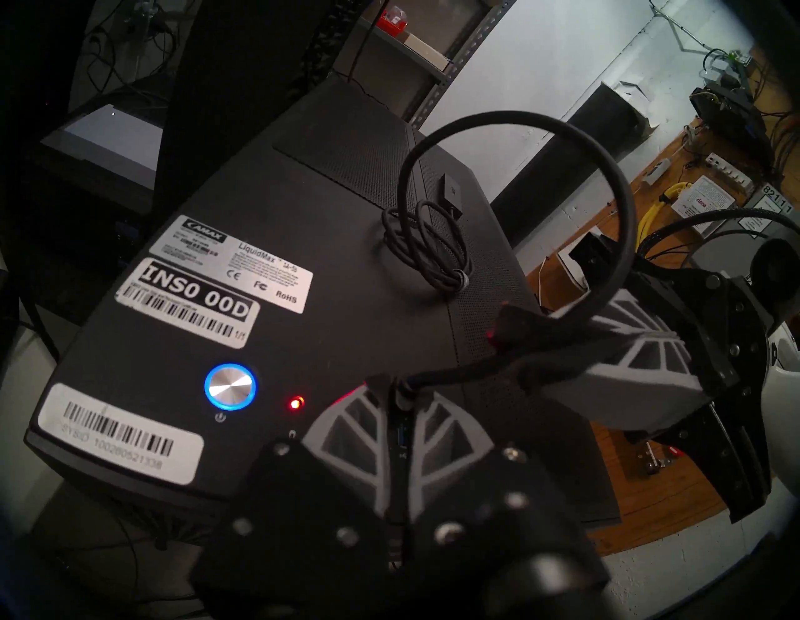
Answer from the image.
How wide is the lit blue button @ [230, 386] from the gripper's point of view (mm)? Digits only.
18

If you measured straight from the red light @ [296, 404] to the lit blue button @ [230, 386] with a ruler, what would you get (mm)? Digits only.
25

